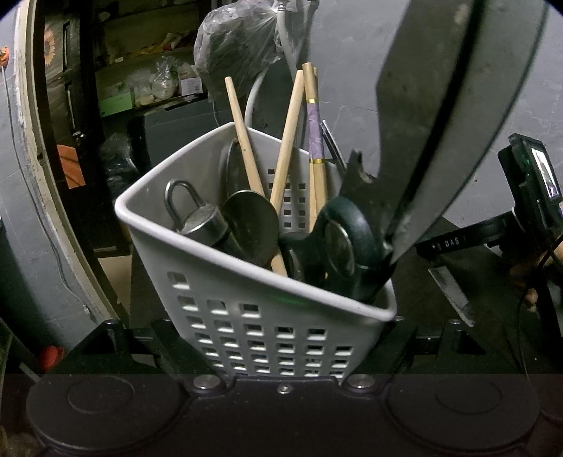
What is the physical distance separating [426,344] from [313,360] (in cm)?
4.2

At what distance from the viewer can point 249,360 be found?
9.0 cm

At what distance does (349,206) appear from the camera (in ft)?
0.222

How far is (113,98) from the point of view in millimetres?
1325

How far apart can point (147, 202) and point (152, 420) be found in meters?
0.063

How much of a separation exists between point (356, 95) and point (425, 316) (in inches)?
18.83

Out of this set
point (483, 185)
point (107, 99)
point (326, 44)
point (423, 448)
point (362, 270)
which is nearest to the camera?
point (423, 448)

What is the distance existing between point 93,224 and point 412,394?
1.822m

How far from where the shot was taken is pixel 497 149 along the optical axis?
26.5cm

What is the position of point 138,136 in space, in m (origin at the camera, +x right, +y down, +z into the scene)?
(-0.984, -0.706, 1.463)

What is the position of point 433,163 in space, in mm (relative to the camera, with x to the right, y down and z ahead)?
(27, -14, 41)

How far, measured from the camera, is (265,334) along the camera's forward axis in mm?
80

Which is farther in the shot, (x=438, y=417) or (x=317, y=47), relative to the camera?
(x=317, y=47)

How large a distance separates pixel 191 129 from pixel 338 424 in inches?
44.96

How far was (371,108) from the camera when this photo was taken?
0.476 metres

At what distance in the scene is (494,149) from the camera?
26.8cm

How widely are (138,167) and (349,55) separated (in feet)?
4.808

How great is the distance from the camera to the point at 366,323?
7.2 cm

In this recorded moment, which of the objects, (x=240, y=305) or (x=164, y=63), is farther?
(x=164, y=63)

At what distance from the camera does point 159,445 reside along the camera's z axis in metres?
0.035

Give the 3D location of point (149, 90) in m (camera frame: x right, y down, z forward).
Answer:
(-0.990, -1.104, 1.494)

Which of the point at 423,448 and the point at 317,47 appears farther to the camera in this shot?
the point at 317,47

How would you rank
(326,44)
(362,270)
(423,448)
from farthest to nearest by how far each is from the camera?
(326,44), (362,270), (423,448)
